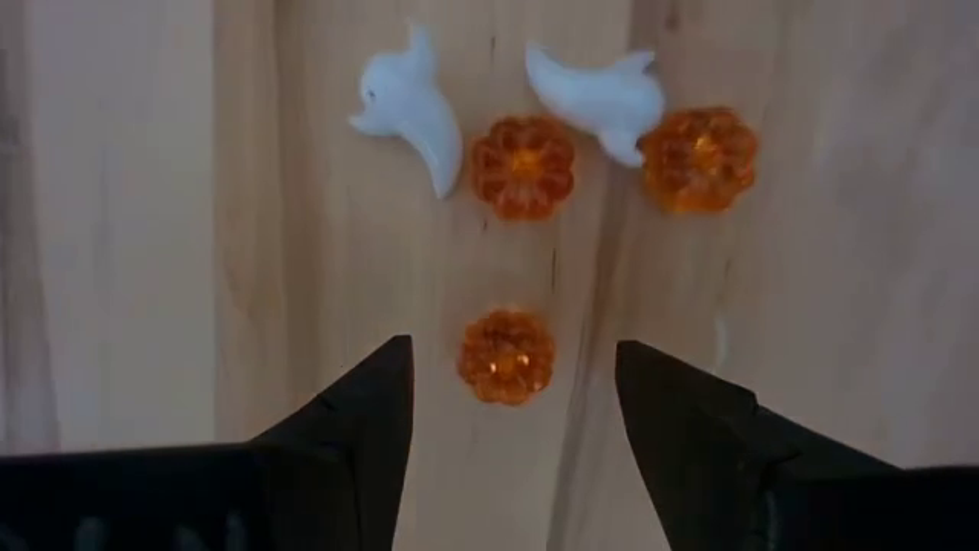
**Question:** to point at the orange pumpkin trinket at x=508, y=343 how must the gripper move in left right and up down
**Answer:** 6 mm left, 0 mm up

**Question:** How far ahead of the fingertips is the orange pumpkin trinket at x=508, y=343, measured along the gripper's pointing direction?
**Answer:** 11 mm

